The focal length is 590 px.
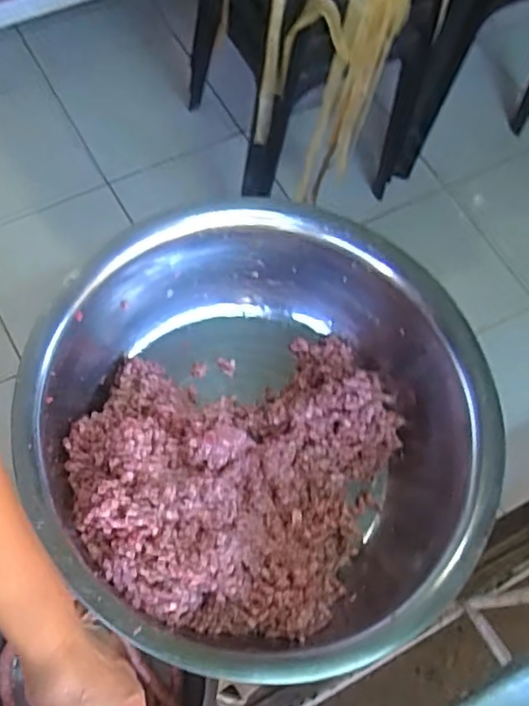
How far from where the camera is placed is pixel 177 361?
0.92m

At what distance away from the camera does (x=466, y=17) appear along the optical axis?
4.708 ft

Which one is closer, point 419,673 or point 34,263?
point 419,673

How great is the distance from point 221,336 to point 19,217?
0.88 meters

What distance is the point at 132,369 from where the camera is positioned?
851 mm

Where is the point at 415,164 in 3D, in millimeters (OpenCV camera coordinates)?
(362, -435, 1689)

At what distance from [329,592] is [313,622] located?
3.07 inches

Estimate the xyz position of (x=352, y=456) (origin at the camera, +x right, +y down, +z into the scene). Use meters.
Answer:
(0.121, 0.160, 0.858)

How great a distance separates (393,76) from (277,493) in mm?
1248

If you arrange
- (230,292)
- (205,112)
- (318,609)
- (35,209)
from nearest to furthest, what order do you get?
(318,609) < (230,292) < (35,209) < (205,112)

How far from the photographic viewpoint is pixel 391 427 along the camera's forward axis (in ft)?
2.89

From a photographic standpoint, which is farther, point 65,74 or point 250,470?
point 65,74

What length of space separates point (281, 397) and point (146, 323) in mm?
226

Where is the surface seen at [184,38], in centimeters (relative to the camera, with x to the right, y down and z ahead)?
(-23.6, -80.6, 180.7)

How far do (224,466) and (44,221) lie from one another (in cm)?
103.7

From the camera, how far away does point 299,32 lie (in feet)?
3.85

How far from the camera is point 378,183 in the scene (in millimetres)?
1666

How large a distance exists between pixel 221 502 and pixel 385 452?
0.28 m

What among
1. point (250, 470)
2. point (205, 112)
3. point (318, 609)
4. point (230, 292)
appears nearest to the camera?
point (318, 609)

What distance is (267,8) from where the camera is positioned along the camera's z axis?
47.59 inches

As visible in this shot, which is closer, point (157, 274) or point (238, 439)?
point (238, 439)

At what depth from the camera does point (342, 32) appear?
1.19 metres

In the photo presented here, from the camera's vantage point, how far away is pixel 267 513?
78.7cm
